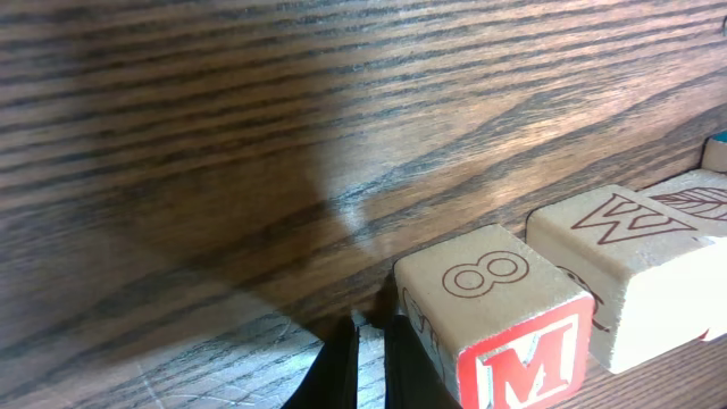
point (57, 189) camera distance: 6.3 cm
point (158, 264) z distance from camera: 7.3 cm
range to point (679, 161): 10.7 cm
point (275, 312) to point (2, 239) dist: 5.1 cm
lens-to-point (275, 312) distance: 8.7 cm
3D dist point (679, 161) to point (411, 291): 9.1 cm
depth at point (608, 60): 8.5 cm
